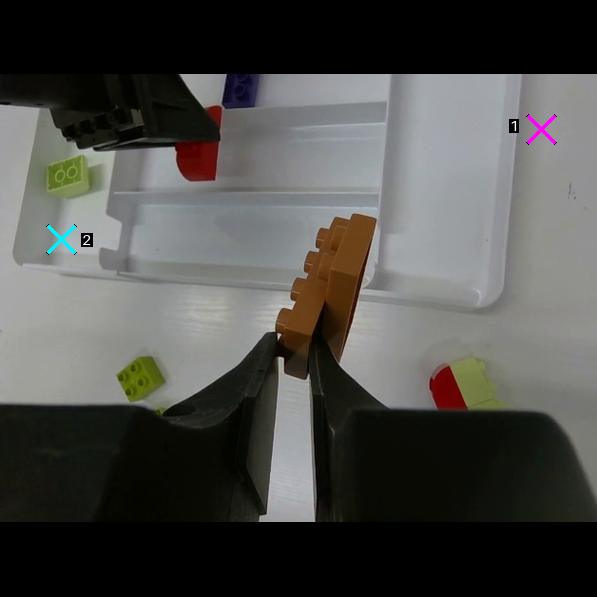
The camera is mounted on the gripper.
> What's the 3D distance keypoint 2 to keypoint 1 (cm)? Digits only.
49.1
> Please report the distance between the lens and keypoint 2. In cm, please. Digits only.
42.4
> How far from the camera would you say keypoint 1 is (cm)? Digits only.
29.9
